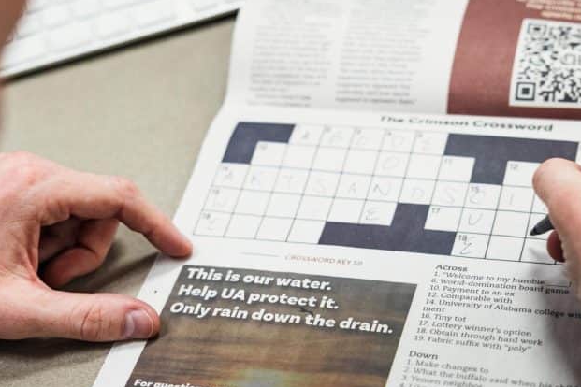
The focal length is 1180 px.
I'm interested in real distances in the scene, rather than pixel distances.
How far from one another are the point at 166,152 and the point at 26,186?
0.43ft

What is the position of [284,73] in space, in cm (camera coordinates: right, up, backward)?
(0, 9, -89)

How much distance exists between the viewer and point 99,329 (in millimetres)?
720

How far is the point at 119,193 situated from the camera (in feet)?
2.53

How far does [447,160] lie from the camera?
0.81 metres

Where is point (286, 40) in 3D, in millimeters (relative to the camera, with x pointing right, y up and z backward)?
(-3, 118, -904)

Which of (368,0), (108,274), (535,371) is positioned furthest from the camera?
(368,0)

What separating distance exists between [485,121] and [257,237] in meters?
0.18

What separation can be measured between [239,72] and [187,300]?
0.73ft

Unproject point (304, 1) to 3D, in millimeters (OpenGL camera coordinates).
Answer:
(11, 154, -937)

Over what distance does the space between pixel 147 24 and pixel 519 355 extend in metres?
0.46

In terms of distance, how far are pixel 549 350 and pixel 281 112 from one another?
292mm

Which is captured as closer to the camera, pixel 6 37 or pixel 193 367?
pixel 6 37

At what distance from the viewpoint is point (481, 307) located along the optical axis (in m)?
0.71

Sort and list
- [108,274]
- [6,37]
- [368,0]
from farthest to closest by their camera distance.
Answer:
[368,0], [108,274], [6,37]

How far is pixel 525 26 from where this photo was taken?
0.88 m

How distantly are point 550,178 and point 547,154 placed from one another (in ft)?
0.29

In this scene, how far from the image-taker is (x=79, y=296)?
0.73 m

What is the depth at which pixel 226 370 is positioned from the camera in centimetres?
70

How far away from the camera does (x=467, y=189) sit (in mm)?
784

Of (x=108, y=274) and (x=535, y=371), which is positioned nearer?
(x=535, y=371)

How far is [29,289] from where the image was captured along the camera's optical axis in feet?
2.40
